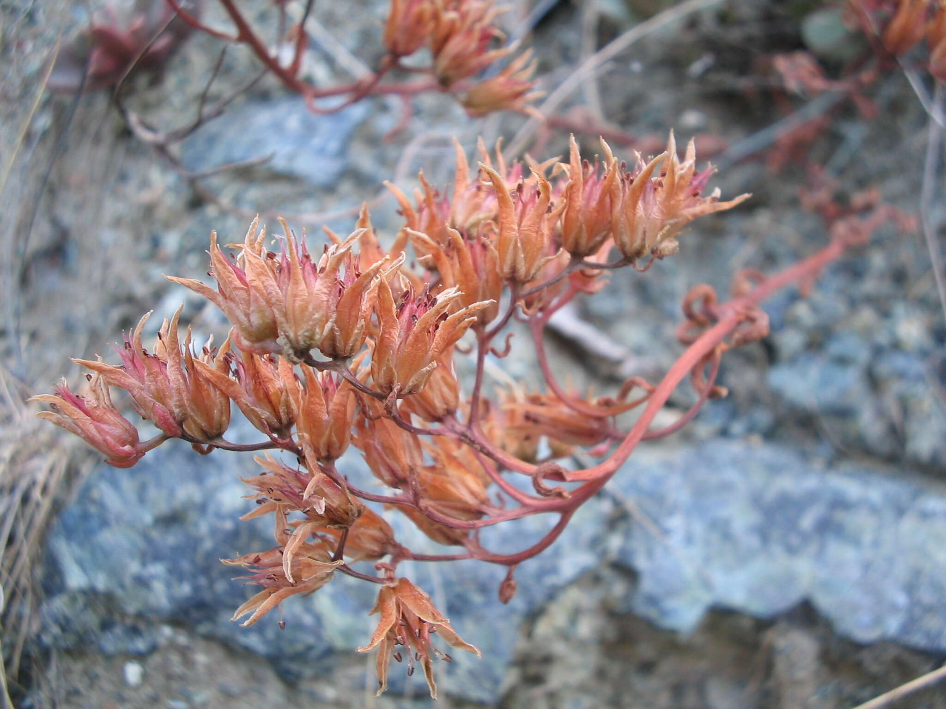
What is the true length of the gray rock at [184, 578], not its size in pixels? Tell me briefly. Somewhere around 9.0 centimeters.
